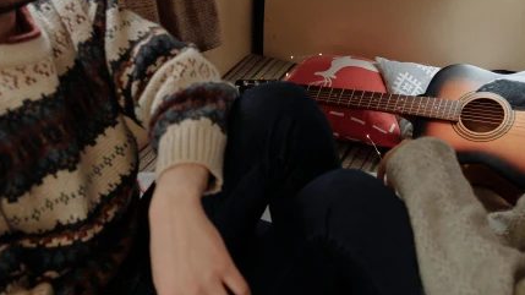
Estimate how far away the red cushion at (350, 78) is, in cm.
175.7
